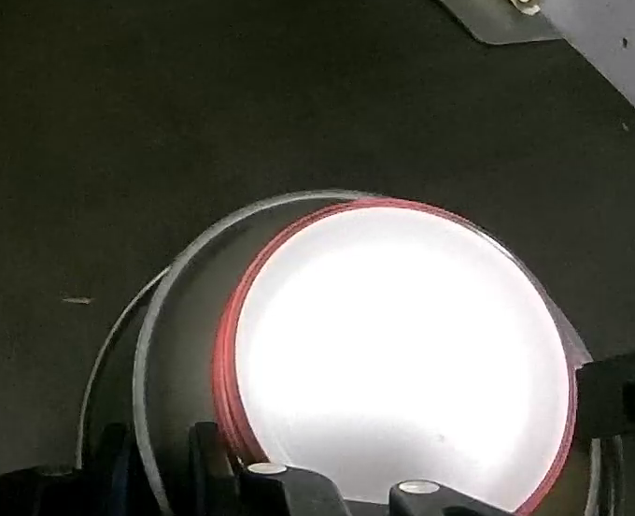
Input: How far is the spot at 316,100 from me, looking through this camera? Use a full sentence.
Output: Looking through the camera, the spot at 316,100 is about 30.8cm away.
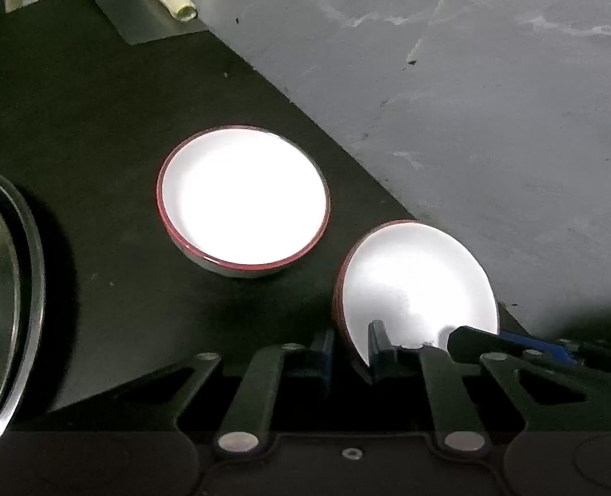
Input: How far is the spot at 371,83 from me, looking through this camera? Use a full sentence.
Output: Looking through the camera, the spot at 371,83 is about 23.6cm away.
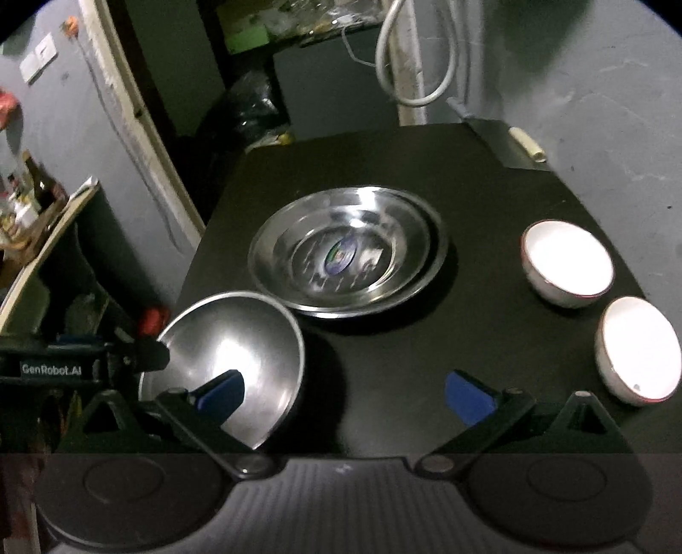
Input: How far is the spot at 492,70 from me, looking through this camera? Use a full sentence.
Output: Looking through the camera, the spot at 492,70 is about 41.7cm away.
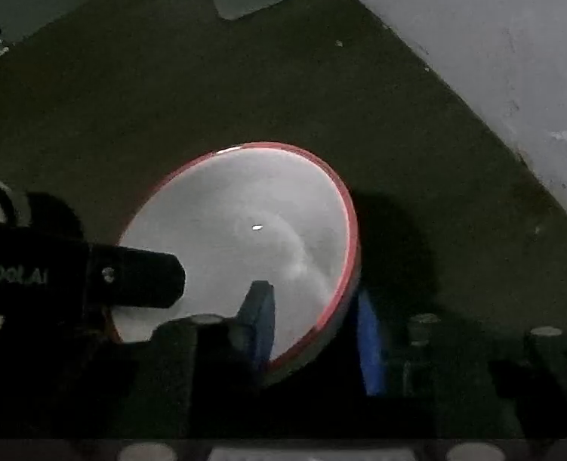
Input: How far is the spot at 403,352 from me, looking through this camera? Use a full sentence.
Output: Looking through the camera, the spot at 403,352 is about 9.3cm away.
